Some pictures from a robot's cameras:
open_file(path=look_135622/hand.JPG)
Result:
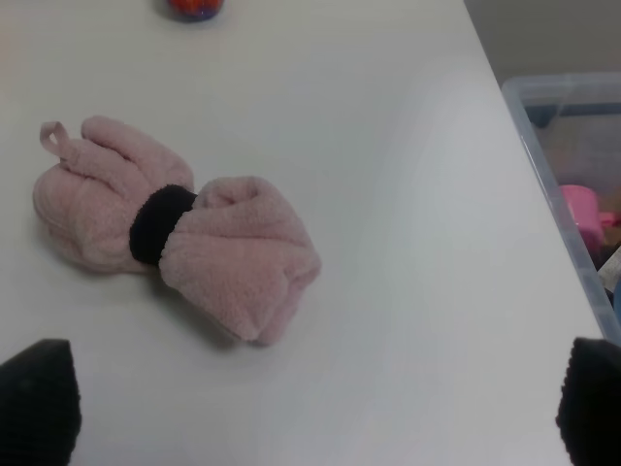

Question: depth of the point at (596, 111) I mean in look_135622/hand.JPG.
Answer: Approximately 60.1 centimetres.

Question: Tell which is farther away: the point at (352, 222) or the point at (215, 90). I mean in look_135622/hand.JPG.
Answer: I think the point at (215, 90).

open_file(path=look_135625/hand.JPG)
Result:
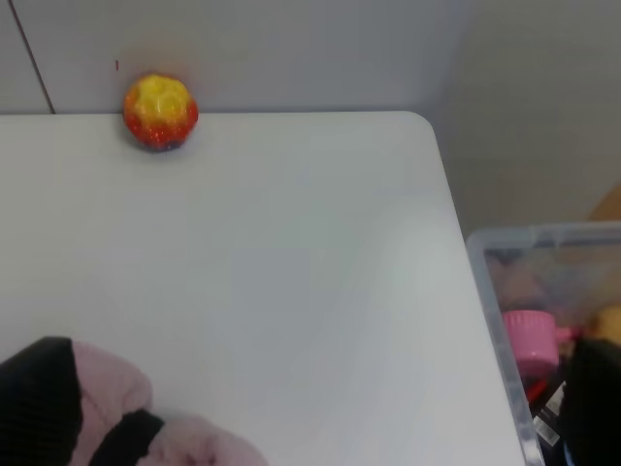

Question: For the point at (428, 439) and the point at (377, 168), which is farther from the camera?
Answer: The point at (377, 168), it's more distant.

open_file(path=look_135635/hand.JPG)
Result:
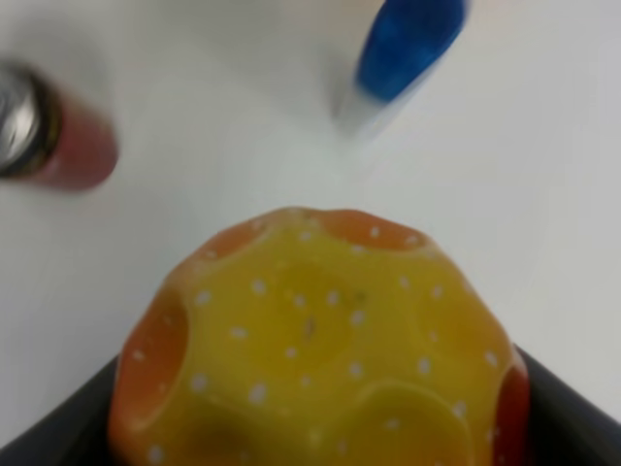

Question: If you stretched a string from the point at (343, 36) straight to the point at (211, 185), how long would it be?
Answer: Roughly 12.8 centimetres.

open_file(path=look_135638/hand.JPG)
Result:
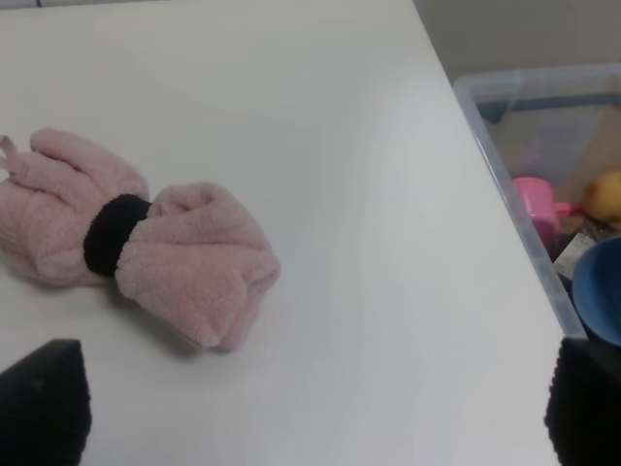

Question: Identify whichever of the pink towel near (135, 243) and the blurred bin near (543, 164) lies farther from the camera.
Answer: Farther: the blurred bin

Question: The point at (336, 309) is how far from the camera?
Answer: Estimated at 39.2 centimetres.

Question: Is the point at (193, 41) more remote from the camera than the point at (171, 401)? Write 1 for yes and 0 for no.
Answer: 1

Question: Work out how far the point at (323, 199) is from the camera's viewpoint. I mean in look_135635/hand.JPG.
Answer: Around 37.5 centimetres.

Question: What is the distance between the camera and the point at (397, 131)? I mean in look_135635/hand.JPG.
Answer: Somewhere near 37.7 centimetres.

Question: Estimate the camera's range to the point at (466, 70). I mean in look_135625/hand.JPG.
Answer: Its depth is about 58.1 centimetres.

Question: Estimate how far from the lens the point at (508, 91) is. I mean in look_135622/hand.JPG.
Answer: Around 52.3 centimetres.

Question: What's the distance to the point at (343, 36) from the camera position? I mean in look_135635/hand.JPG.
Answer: 38.0 centimetres from the camera.

